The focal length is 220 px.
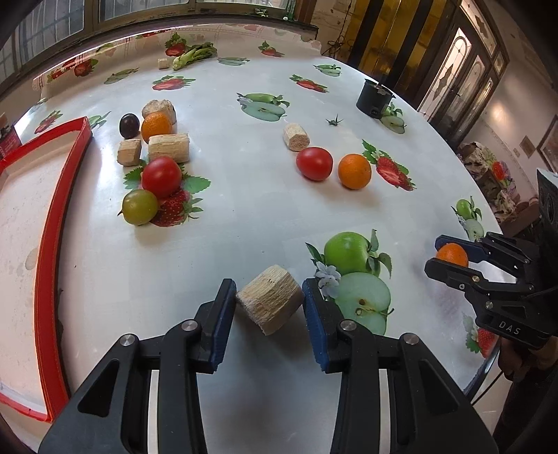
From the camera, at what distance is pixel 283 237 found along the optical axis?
0.160 meters

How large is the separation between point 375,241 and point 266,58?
0.542 metres

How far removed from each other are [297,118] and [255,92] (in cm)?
9.4

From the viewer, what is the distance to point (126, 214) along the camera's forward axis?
0.127 m

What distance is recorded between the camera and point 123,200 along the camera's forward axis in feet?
0.415

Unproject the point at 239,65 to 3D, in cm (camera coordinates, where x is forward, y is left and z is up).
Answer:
(36.7, 6.2, 35.5)

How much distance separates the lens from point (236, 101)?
26.1 centimetres

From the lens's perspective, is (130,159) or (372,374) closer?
(372,374)

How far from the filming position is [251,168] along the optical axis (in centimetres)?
19.3

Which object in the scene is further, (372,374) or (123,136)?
(123,136)

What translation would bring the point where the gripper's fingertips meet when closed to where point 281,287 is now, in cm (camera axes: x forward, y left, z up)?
(-2.3, -0.7, 0.5)

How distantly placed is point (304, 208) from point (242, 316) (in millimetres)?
100

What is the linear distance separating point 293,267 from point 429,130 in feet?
1.368

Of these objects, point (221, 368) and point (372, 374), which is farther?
point (221, 368)

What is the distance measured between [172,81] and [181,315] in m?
0.375

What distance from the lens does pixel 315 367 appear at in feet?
0.371

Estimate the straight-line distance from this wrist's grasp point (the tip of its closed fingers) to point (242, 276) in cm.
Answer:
1.9

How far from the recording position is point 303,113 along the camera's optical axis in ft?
0.897

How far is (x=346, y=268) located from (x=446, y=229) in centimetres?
18.5

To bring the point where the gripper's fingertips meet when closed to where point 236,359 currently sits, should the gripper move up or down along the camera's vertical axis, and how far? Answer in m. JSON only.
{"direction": "down", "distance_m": 0.042}

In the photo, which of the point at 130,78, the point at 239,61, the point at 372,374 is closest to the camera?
the point at 372,374

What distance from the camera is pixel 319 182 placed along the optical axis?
0.199m

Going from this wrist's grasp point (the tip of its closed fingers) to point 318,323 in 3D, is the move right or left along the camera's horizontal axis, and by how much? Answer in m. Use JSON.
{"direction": "right", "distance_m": 0.022}

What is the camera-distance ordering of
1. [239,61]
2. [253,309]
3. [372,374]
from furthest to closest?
1. [239,61]
2. [253,309]
3. [372,374]

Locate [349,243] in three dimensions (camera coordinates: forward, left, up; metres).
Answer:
(0.168, -0.068, -0.012)

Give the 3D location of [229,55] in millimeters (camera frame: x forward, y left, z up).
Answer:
(411, 98, 444)

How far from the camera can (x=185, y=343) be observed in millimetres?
69
